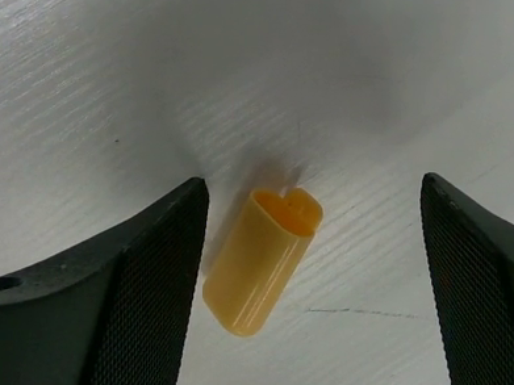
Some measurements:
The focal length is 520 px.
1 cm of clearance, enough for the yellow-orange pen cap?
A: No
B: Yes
A
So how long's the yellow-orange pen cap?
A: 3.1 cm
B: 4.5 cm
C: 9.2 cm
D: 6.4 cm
B
